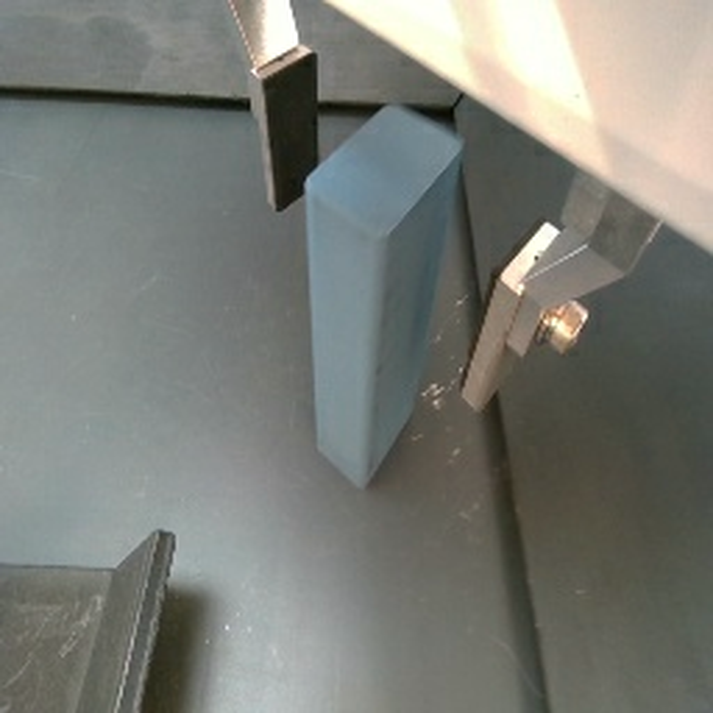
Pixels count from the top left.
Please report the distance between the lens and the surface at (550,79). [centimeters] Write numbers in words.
Seven centimetres
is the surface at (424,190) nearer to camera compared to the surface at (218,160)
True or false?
True
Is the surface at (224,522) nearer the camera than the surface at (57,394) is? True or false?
True
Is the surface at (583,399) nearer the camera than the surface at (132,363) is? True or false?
True
